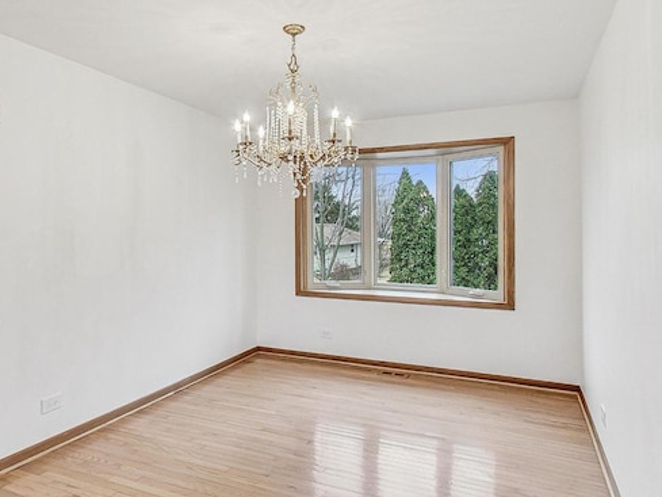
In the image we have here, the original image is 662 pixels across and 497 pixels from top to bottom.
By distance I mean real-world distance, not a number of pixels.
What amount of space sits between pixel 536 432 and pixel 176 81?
3603 mm

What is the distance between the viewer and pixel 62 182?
3.14 meters

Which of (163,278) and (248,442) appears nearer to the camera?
(248,442)

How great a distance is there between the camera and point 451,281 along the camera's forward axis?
16.7 feet

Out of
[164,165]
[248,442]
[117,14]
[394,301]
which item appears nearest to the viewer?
[117,14]

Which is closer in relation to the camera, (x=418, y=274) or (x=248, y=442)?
(x=248, y=442)

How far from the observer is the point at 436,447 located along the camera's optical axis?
3.20 m

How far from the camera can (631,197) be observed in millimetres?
2252

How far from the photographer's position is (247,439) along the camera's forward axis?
10.7ft

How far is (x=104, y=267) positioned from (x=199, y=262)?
1.15m

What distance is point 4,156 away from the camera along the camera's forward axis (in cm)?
276

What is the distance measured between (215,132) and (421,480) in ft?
11.6

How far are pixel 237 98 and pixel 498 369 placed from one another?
335 centimetres

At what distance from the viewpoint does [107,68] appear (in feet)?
11.0

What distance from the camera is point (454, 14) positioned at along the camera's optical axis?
2.65 metres

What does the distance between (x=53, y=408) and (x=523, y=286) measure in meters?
3.88

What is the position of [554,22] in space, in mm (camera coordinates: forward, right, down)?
(2788, 1200, -1222)

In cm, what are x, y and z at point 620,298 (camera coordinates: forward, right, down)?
(252, 140, 25)

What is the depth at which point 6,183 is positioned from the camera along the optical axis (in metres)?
2.76

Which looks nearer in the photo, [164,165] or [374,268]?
[164,165]

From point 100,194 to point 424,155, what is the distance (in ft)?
10.3

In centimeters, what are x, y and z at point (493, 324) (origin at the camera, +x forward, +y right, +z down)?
(465, 148, 70)

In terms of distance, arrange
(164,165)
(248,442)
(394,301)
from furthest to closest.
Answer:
1. (394,301)
2. (164,165)
3. (248,442)
